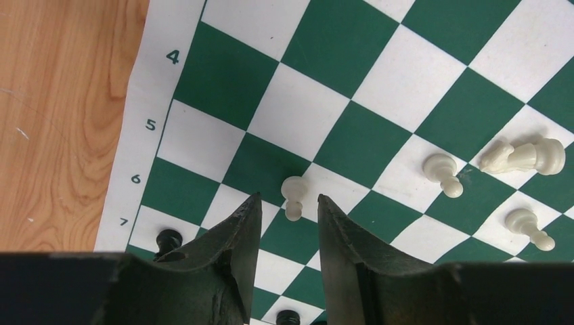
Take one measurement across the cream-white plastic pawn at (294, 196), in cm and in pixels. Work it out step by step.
Real size ≈ 2.4 cm
Opposite edges: (294, 176), (294, 221)
Size in pixels = 221 - 176 = 45 px
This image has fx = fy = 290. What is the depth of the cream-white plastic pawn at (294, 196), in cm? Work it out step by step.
Depth = focal length × real size / size in pixels = 290 × 2.4 / 45 = 15.5 cm
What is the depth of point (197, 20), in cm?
12.2
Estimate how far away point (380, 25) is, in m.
0.121
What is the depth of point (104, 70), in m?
0.134
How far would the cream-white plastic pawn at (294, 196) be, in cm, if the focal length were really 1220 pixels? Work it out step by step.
Depth = focal length × real size / size in pixels = 1220 × 2.4 / 45 = 65.1 cm
